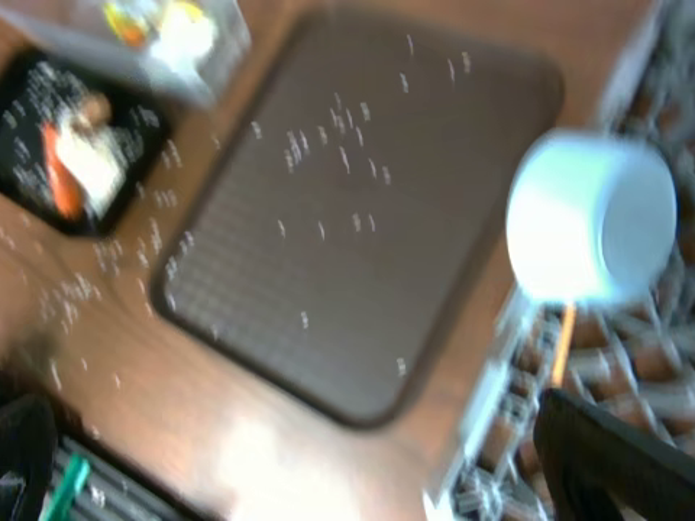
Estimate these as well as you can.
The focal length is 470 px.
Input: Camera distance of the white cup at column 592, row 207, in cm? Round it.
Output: 27
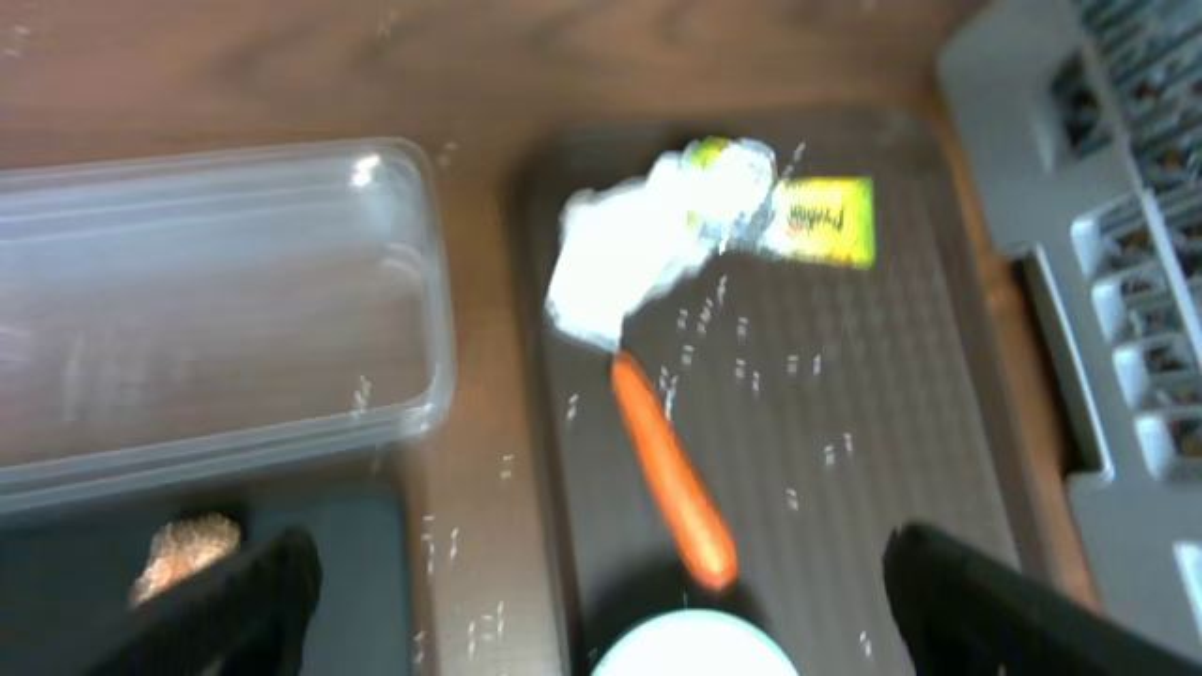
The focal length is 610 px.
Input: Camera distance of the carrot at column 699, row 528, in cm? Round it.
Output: 33
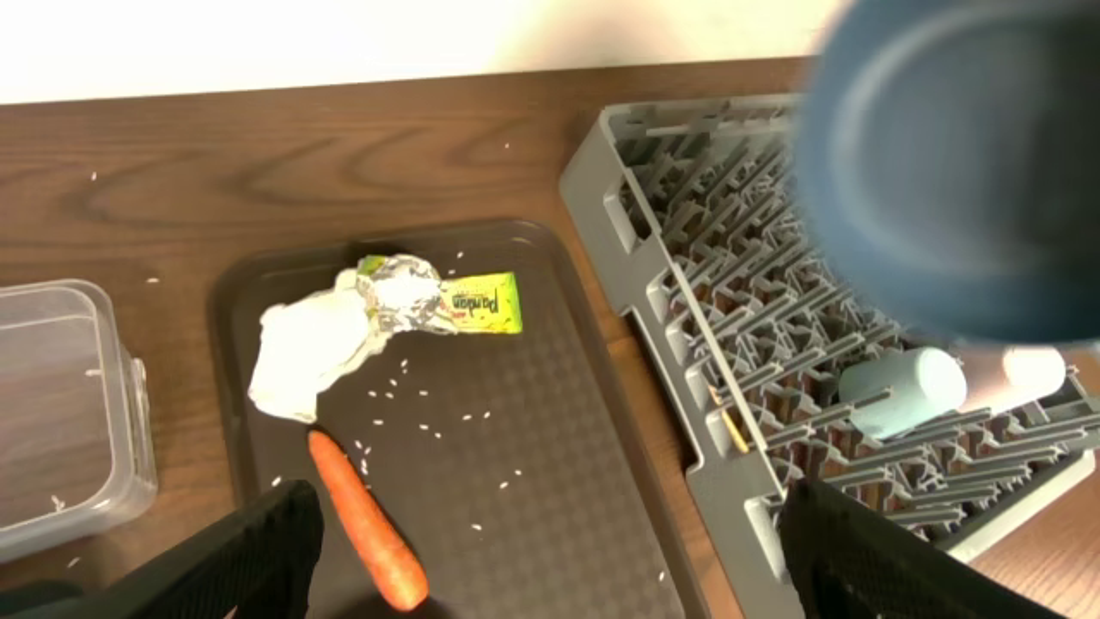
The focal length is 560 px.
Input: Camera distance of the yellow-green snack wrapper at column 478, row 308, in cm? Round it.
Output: 48
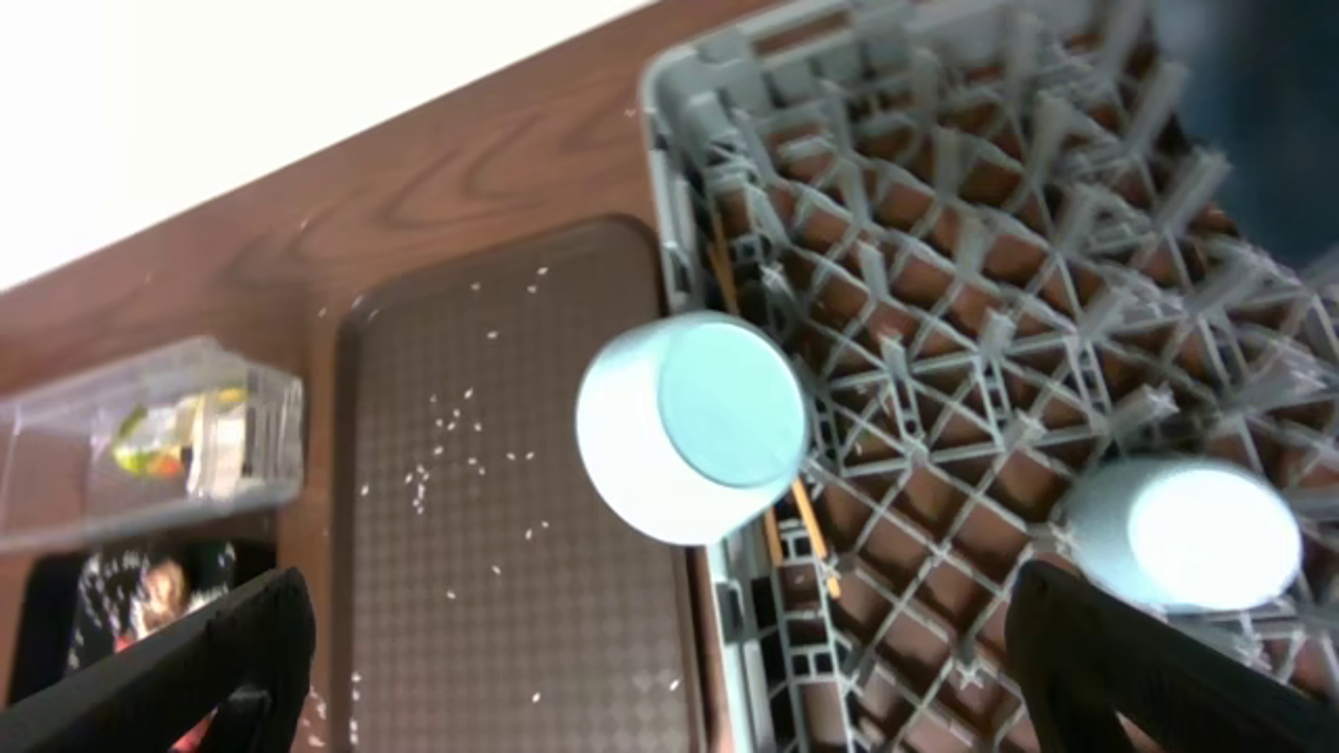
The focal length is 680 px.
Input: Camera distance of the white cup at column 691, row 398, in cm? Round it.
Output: 31
